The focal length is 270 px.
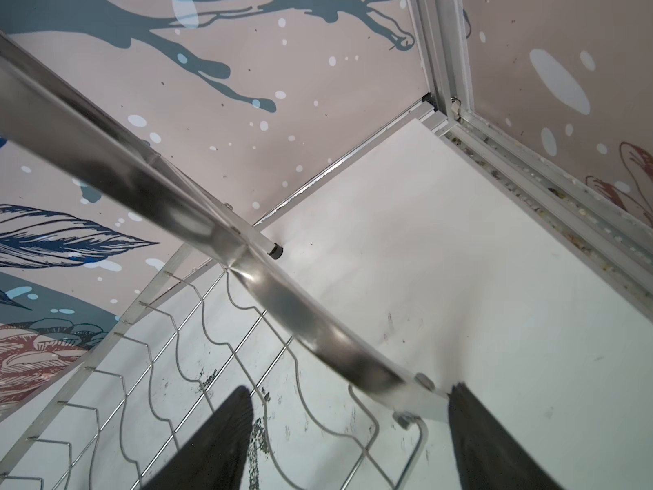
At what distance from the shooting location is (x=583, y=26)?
0.537 ft

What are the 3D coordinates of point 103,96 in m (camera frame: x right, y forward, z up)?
(-0.213, 0.282, 0.133)

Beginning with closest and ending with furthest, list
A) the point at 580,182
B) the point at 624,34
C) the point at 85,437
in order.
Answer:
the point at 624,34 < the point at 580,182 < the point at 85,437

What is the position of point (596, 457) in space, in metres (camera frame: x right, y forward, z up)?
(0.144, 0.135, -0.106)

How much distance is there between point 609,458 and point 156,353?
16.70 inches

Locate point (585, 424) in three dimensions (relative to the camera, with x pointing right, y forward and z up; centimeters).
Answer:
(14.5, 14.2, -9.4)

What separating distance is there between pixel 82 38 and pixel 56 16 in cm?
1.7

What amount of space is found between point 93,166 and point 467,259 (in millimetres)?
227

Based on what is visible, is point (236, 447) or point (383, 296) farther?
point (383, 296)

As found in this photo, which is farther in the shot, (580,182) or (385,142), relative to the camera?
(385,142)

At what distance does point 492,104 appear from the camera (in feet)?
0.984

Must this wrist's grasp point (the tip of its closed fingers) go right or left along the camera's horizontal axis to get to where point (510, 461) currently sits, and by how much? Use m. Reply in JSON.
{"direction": "right", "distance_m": 0.034}

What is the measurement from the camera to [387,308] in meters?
0.233

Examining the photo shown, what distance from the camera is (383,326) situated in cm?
22.7

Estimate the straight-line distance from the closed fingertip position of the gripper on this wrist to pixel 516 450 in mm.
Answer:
50

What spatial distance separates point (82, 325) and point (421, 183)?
527mm

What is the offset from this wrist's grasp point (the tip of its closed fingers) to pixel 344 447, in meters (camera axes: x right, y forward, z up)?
(0.006, 0.107, -0.089)

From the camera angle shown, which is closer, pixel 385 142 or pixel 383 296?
pixel 383 296

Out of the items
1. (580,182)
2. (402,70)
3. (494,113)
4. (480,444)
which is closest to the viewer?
(480,444)

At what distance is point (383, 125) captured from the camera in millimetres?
369

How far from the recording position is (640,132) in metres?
0.166

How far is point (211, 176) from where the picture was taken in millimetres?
361

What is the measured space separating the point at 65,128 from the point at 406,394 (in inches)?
4.75

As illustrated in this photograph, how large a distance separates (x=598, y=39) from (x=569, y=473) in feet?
0.802

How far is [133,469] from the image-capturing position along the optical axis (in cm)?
29.1

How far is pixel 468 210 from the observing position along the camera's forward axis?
236 mm

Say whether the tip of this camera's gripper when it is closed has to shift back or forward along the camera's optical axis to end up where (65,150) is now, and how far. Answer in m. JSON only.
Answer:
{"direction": "back", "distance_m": 0.023}
